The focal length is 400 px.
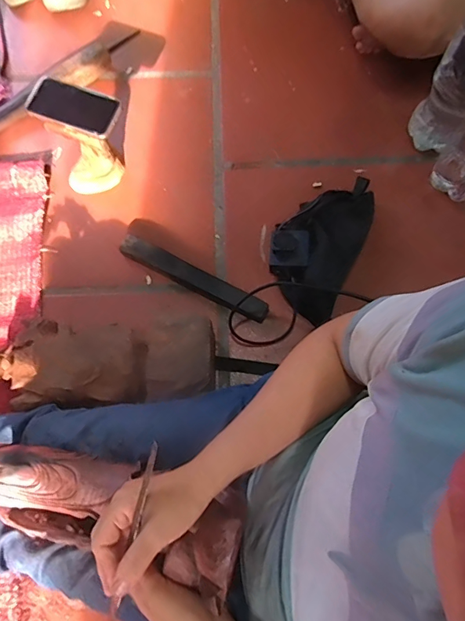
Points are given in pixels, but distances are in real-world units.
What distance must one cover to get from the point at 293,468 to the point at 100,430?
0.272 m

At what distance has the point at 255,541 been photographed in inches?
16.04

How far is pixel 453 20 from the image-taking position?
651mm

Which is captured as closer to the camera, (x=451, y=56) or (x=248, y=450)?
(x=248, y=450)

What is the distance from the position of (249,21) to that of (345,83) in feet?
0.898

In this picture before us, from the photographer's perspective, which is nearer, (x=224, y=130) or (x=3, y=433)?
(x=3, y=433)

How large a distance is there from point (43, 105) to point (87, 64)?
0.860 ft

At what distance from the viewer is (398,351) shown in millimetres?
279

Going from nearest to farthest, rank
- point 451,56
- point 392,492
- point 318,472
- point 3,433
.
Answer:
point 392,492
point 318,472
point 3,433
point 451,56

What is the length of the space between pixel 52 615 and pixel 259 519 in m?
0.458

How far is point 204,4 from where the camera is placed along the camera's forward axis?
0.963 meters

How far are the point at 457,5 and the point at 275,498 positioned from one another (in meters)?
0.775

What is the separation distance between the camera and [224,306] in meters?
0.747

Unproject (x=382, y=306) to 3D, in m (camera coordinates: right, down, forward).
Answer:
(0.133, -0.003, 0.356)

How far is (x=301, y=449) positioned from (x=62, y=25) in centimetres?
103.9

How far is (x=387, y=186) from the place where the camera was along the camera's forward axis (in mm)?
801

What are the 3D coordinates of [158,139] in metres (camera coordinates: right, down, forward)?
(-0.155, -0.358, 0.844)

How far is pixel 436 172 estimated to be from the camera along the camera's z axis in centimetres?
80.0

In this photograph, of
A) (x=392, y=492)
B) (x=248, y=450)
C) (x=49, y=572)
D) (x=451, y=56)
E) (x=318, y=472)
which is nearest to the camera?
(x=392, y=492)

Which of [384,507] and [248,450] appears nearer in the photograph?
[384,507]

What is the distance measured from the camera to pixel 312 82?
0.874 meters

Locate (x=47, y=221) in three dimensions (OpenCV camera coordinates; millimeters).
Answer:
(-365, -176, 797)

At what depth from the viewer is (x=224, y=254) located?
78.8 centimetres
